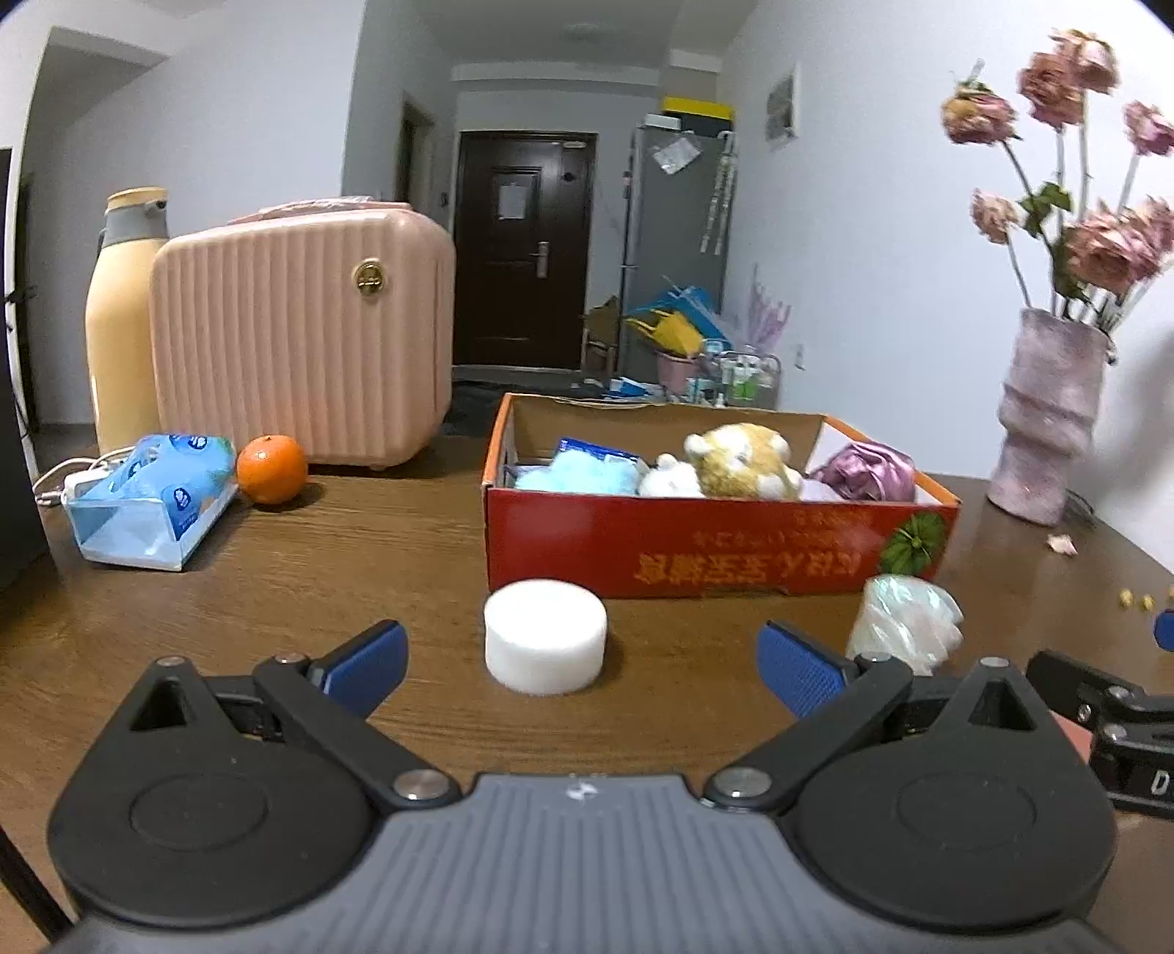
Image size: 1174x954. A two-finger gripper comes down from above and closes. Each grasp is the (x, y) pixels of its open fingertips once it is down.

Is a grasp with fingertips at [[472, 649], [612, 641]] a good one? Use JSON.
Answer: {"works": true}

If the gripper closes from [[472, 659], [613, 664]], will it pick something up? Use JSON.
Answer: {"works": true}

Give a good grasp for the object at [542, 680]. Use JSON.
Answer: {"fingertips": [[464, 646], [621, 652]]}

